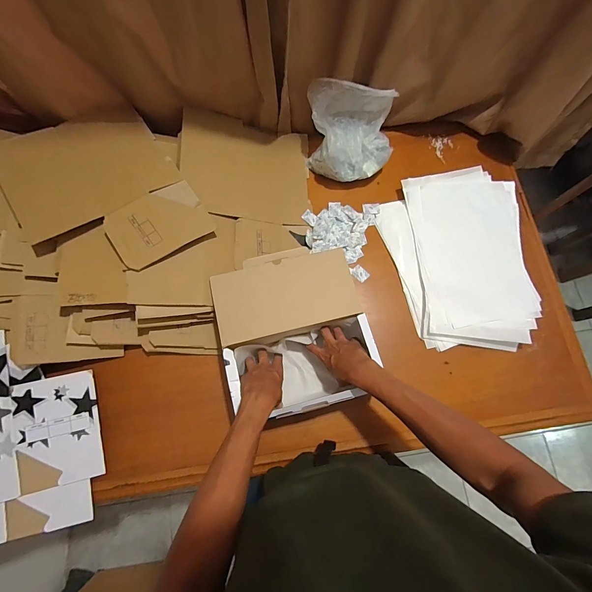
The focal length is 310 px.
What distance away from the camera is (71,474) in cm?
60.4

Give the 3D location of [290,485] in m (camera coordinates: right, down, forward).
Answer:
(-0.007, 0.251, 0.414)

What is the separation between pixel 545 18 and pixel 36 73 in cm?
95.6

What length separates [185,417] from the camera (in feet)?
2.148

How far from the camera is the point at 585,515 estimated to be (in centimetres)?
26.4

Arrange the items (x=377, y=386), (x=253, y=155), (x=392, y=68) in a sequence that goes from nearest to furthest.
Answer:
1. (x=377, y=386)
2. (x=392, y=68)
3. (x=253, y=155)

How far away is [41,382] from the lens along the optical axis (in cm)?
62.6

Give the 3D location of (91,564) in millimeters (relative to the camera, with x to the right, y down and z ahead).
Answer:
(-816, 1069, 1245)

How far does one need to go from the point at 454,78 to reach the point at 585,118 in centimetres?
39.4

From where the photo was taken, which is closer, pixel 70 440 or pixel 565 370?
pixel 70 440

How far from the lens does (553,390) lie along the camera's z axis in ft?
2.230

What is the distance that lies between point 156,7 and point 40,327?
2.002ft

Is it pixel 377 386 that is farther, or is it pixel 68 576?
pixel 68 576

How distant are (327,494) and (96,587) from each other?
4.232 feet

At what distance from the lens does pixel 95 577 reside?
1117 mm

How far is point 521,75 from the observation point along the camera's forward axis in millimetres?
661

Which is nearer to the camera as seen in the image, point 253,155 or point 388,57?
point 388,57

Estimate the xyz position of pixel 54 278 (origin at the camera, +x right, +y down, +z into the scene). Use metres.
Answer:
(-0.477, -0.035, 0.617)

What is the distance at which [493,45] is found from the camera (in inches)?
24.49

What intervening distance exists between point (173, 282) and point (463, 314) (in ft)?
2.041

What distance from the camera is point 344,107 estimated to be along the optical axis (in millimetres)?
706

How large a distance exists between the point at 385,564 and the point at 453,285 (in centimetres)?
60.2

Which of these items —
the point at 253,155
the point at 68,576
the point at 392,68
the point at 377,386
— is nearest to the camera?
the point at 377,386
